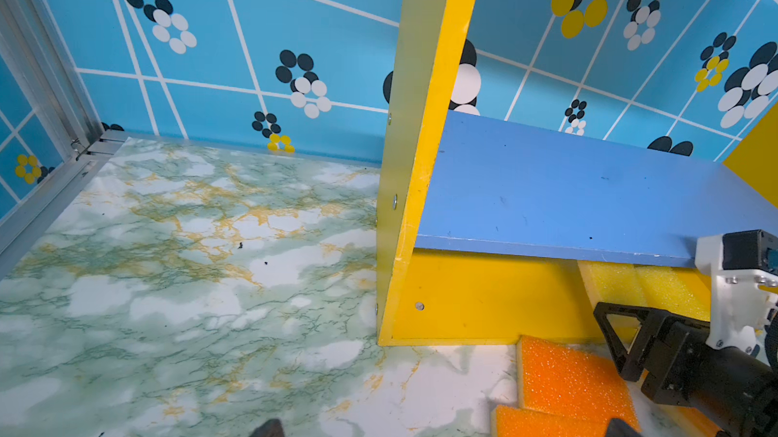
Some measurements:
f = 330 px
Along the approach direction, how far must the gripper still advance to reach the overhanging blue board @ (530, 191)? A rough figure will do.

around 23 centimeters

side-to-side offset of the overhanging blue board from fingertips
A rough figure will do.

right: 9 centimeters

